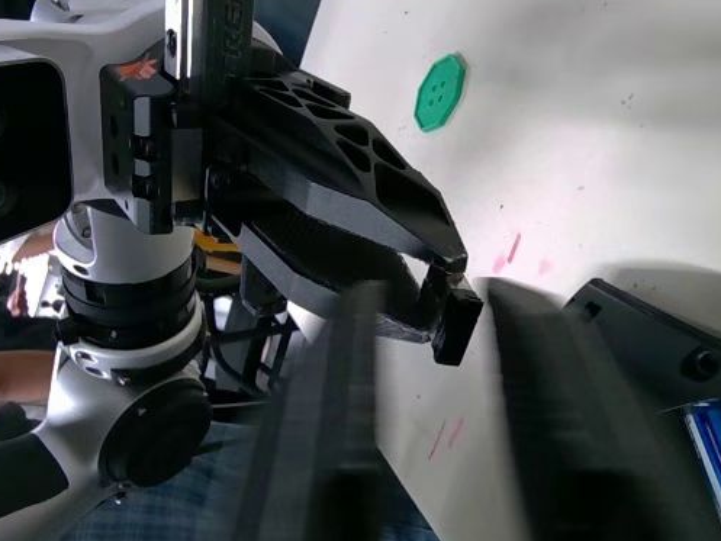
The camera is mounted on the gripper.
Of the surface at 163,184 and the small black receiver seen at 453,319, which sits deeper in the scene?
surface at 163,184

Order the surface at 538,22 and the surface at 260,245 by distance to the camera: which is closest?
surface at 260,245

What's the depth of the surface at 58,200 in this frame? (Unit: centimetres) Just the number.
14.3

